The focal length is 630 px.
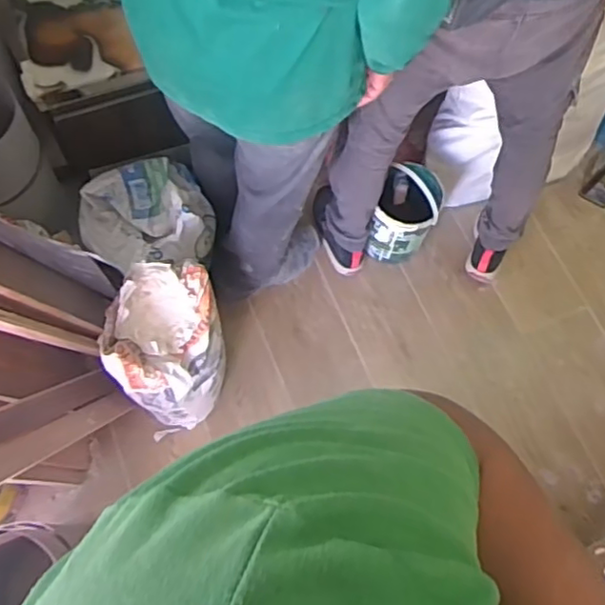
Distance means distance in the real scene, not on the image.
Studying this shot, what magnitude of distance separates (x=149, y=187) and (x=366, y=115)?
18.67 inches

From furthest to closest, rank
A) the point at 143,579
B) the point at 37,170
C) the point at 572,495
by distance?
1. the point at 572,495
2. the point at 37,170
3. the point at 143,579

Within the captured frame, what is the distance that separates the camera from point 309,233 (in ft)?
5.258

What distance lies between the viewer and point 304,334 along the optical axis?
1.548m

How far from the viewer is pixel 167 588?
0.580ft

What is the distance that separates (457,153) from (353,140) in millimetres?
426

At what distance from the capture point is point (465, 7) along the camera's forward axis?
0.825 m

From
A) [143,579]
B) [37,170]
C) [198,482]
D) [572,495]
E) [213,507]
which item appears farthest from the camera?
[572,495]

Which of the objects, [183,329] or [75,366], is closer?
[183,329]

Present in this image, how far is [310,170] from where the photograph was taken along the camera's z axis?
1.015 metres

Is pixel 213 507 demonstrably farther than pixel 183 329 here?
No

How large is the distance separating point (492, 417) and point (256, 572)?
1459mm

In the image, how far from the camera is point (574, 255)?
1.652 metres

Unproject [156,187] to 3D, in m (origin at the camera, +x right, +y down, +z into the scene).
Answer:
(-0.306, -0.242, 1.304)

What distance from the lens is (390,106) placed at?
1.112 meters

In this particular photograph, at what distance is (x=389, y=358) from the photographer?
154.8cm

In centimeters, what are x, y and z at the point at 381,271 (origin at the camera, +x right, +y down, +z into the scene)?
(20.1, -8.1, 160.1)

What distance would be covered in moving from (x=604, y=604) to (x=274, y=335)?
1.189 m

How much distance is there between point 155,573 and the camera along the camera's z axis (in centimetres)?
18.3

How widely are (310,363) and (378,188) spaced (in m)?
0.455

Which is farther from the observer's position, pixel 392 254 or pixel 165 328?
pixel 392 254

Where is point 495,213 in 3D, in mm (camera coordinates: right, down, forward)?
(435, -200, 1416)

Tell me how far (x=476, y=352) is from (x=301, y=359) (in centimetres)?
43.4
